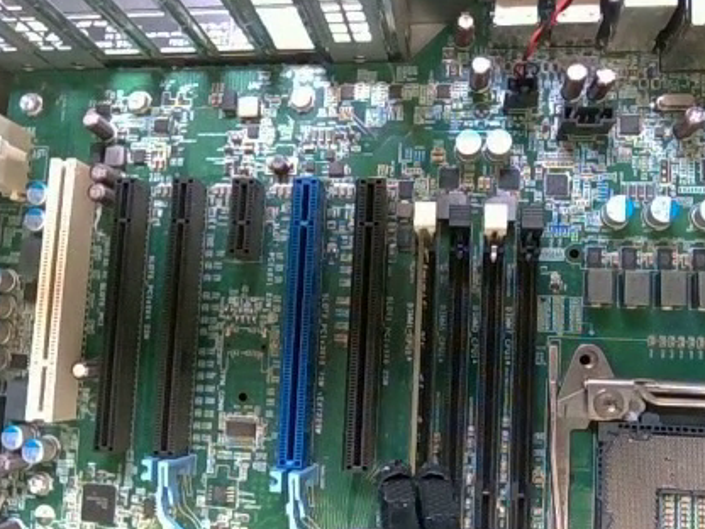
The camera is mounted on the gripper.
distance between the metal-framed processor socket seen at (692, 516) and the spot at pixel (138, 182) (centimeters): 20
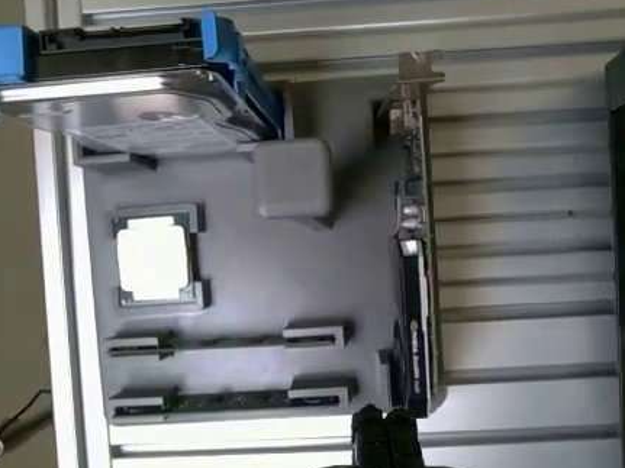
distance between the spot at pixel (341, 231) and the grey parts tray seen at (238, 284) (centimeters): 7
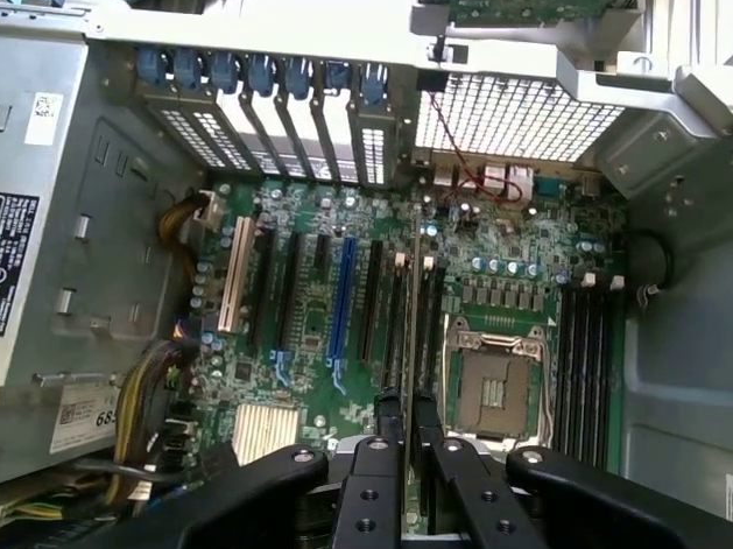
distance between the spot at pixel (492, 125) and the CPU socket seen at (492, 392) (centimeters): 18
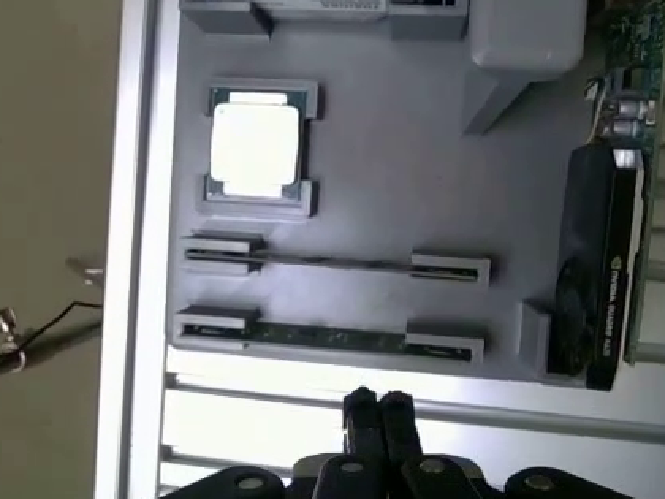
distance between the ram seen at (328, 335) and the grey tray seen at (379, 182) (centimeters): 8
